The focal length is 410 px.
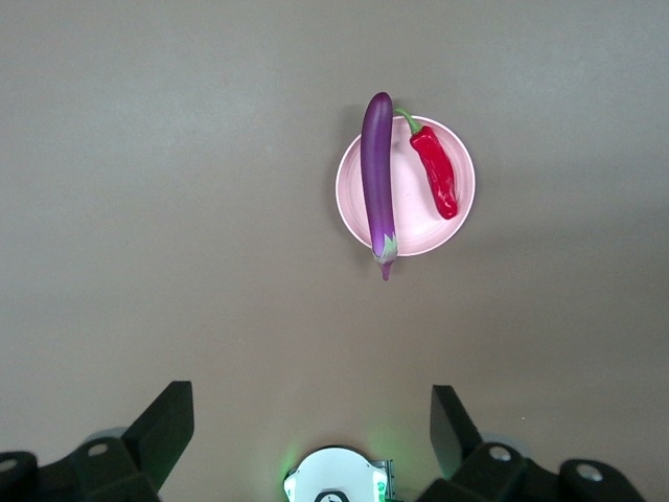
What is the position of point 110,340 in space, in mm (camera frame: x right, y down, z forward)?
(-380, 142, 671)

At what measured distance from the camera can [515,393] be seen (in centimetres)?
69.1

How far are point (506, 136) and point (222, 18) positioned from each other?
0.429 m

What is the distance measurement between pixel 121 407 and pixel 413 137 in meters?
0.663

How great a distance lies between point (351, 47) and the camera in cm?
55.3

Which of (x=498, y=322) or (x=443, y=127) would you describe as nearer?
(x=443, y=127)

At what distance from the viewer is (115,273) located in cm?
64.0

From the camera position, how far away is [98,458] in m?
0.102

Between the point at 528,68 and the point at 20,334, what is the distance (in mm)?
890

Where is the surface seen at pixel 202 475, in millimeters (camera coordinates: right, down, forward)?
(-251, 407, 744)

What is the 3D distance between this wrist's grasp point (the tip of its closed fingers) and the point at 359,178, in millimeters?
464

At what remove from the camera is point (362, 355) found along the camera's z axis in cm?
67.5

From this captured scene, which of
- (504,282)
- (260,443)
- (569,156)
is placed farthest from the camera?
(260,443)

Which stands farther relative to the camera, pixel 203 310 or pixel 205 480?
pixel 205 480

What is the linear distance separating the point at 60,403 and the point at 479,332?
732 mm

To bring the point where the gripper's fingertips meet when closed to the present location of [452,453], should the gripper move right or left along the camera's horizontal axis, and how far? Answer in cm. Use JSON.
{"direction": "right", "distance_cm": 4.5}

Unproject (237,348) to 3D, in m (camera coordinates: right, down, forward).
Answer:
(-0.166, 0.155, 0.674)

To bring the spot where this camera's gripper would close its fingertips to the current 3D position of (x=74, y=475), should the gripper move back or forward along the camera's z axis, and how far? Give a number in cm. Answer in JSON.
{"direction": "back", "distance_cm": 6.7}

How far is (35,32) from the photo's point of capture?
1.798 ft

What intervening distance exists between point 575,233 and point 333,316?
39.6 cm

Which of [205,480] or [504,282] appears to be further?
[205,480]

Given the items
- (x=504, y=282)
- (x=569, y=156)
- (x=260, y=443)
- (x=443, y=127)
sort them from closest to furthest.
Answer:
(x=443, y=127) < (x=569, y=156) < (x=504, y=282) < (x=260, y=443)

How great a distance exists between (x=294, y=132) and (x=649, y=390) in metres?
0.734

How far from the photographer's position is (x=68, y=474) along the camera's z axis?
0.326ft

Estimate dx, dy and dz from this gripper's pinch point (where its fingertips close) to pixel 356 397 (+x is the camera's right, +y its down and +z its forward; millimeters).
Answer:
(43, 183, 533)

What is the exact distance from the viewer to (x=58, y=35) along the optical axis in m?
0.549

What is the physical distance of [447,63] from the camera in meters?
0.557
